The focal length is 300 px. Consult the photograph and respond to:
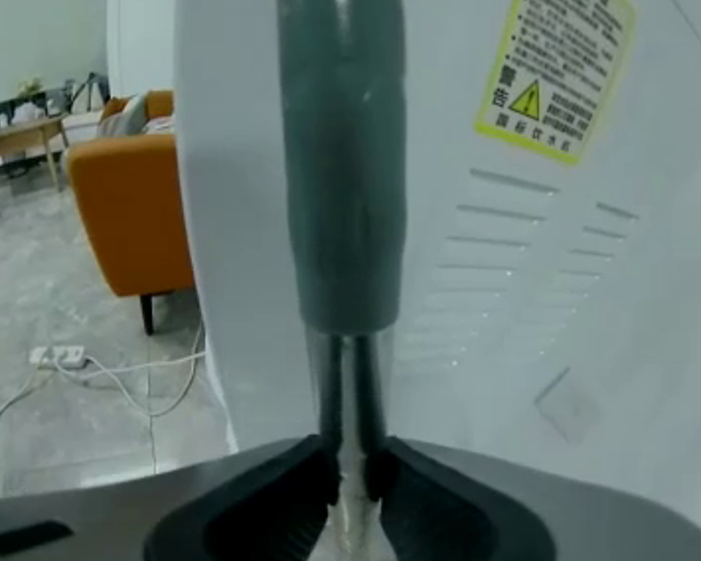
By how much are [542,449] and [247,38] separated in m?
0.59

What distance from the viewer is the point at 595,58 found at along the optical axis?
0.07 metres

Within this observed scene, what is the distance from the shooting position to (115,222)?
0.57m

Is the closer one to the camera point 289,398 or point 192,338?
point 289,398

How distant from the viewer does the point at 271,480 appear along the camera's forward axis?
0.231ft

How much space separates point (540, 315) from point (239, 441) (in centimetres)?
20.1

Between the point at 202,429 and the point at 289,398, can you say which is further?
the point at 202,429

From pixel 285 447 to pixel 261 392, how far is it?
0.06 metres

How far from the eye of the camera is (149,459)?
0.53 m

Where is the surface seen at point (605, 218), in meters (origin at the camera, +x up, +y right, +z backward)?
(0.034, 0.134, -0.127)

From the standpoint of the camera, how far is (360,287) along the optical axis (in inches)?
3.13

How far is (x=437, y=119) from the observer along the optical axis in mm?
97

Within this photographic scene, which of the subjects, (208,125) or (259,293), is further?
(259,293)

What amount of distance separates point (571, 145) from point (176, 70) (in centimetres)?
15.2

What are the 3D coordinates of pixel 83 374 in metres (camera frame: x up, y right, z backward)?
(-0.250, -0.733, -0.640)

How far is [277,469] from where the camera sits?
0.08 metres

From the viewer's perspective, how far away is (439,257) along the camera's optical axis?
12.2 cm
